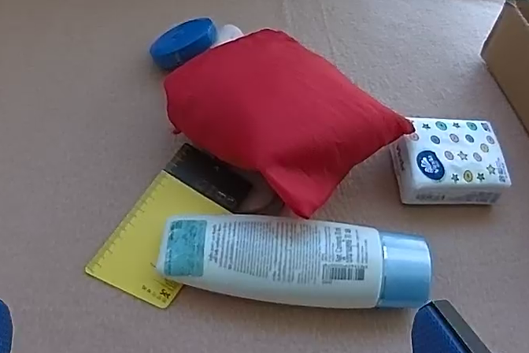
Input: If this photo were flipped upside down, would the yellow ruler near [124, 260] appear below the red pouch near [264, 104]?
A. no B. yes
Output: A.
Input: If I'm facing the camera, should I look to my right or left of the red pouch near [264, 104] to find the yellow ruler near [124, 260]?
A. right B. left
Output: A.
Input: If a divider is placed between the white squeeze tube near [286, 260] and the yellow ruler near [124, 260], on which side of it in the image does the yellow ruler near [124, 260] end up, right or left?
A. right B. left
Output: B.
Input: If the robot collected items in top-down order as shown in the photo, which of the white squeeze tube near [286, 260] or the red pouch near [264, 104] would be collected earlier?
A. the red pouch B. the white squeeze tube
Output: A.
